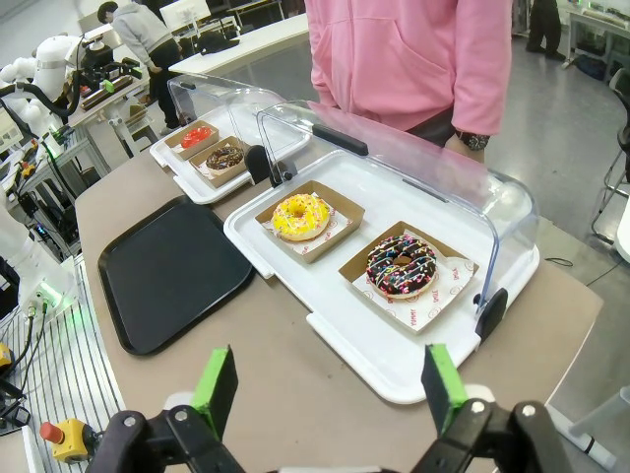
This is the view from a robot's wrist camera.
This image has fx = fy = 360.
How far from the camera would you say the white paper at 433,308 is? Answer in m. Return JSON.
=> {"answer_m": 0.427}
Give me the depth of the surface at 450,16. Answer in m. Return JSON.
=> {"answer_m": 0.451}
Relative to the camera, is the surface at 606,295 farther off than the tray at 169,271? Return JSON.
=> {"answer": true}
Could you estimate how far the surface at 91,447 is from the camera? Answer in m. Return JSON.
=> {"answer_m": 0.506}
So is the surface at 267,422 further from the camera than 0.6 m, would you say? Return JSON.
=> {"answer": false}
What's the range from the camera to the surface at 183,237? Answer in m. Return JSON.
=> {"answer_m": 0.658}
Checking: how far is the tray at 169,271 from the white paper at 433,308? Answer in m. Return JSON.
=> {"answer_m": 0.446}
